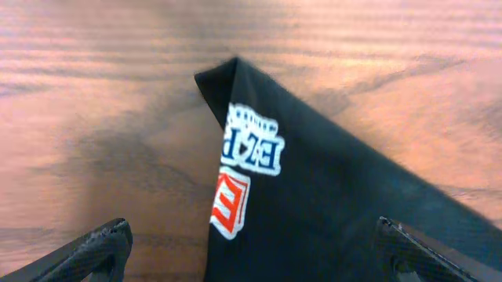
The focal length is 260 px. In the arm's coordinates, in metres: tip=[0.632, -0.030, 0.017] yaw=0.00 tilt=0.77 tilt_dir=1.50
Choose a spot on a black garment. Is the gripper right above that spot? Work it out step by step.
Black garment: pixel (314, 208)
Where the gripper would land: (248, 230)
Error right in the image ≈ 0.032 m
Error up in the image ≈ 0.010 m
Image right, in the arm's axes = (cos(yaw), sin(yaw)) = (cos(0.00), sin(0.00)) = (1.000, 0.000)
Image up, in the arm's axes = (-sin(yaw), cos(yaw)) = (0.000, 1.000)
Move = error right · image right + error up · image up = 0.032 · (1.000, 0.000) + 0.010 · (0.000, 1.000) = (0.032, 0.010) m
New position = tip + move = (0.632, -0.030) + (0.032, 0.010) = (0.664, -0.020) m
Distance to move = √(0.032² + 0.010²) = 0.034 m
Lined up (within 0.02 m)? 0.034 ≥ 0.02, so no
